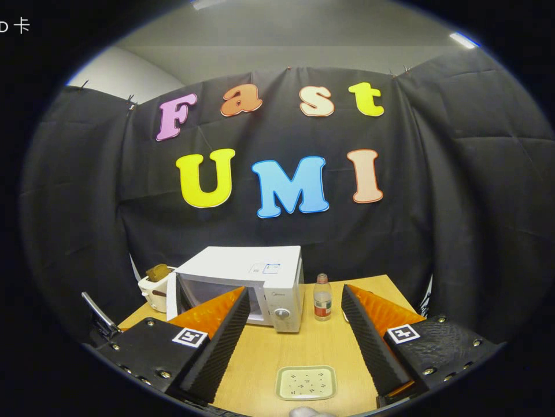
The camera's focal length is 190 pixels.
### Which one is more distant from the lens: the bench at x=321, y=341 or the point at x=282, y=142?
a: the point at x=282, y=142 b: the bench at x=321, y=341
a

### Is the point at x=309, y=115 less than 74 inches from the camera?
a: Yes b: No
a

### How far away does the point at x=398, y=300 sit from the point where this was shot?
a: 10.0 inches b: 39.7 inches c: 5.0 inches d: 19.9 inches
d

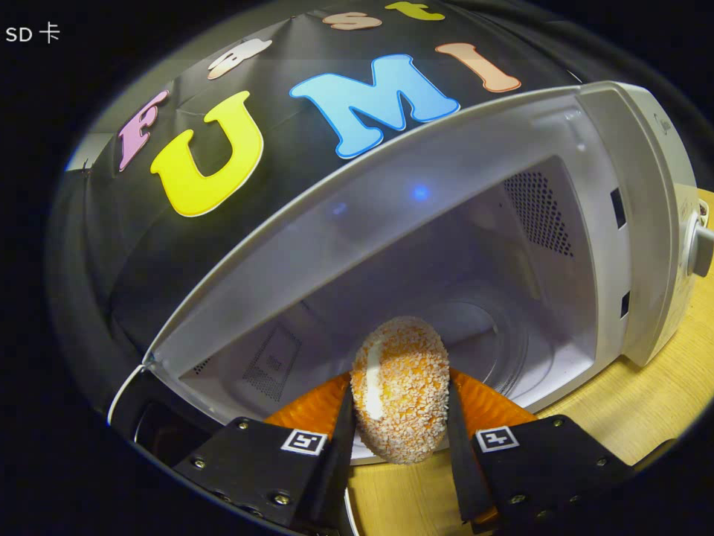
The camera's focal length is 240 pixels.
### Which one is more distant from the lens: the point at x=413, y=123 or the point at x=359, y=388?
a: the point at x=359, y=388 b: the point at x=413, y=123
b

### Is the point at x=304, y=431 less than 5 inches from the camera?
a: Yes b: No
a

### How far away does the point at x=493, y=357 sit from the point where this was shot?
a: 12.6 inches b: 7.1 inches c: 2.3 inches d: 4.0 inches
b

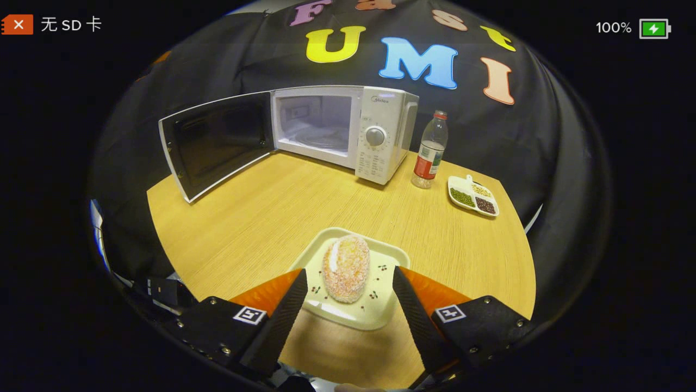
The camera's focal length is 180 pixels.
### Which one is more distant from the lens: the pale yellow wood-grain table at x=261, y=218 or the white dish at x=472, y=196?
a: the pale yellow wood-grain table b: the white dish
b

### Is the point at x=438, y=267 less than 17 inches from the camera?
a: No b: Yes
b

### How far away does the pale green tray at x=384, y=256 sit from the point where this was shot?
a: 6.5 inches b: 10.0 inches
b

